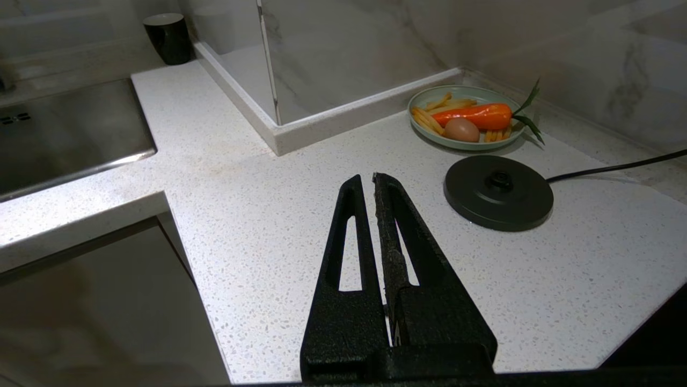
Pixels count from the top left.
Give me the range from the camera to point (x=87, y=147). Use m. Around 0.594 m
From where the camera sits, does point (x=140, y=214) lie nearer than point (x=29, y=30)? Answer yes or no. Yes
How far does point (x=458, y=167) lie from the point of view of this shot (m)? Around 0.502 m
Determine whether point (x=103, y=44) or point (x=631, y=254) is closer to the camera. Point (x=631, y=254)
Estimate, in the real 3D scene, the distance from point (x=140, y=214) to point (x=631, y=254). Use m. Around 0.641 m
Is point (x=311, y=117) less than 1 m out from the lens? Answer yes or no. Yes
